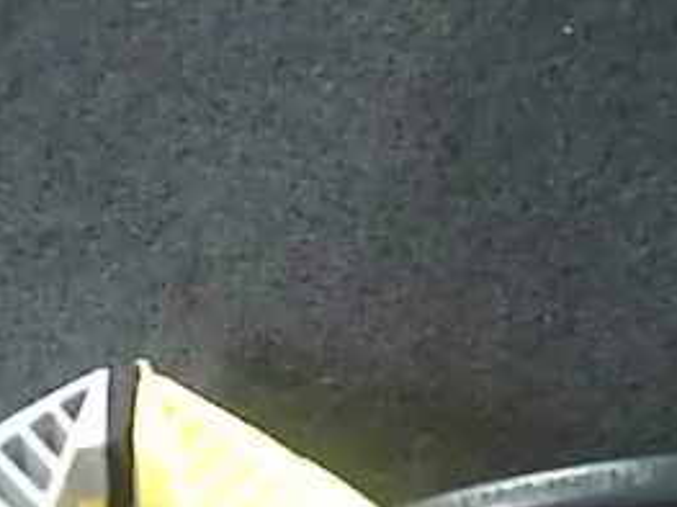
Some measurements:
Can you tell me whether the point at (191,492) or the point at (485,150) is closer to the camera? The point at (191,492).
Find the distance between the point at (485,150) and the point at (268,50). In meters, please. 0.027 meters.
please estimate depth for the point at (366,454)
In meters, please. 0.131 meters.
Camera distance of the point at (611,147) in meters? 0.128 meters.
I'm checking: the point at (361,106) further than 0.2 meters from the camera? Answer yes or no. No.
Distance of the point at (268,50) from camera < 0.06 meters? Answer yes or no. No.
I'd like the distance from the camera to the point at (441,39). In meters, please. 0.130 meters.
